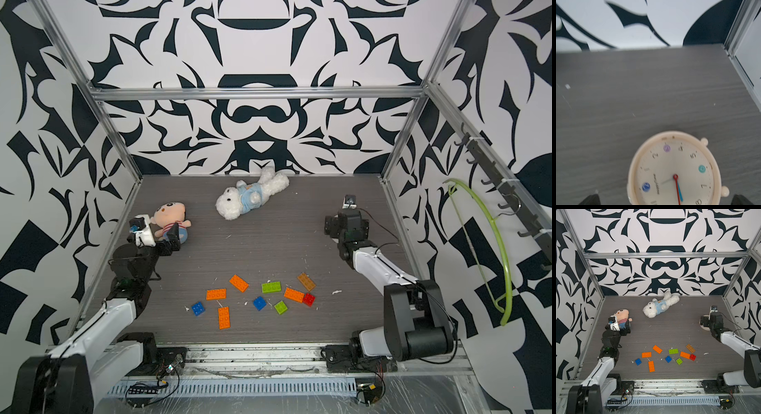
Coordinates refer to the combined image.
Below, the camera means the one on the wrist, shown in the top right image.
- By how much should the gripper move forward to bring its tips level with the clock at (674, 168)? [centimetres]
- 8.3 cm.
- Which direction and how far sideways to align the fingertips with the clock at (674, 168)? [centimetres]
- Right: 0.4 cm.
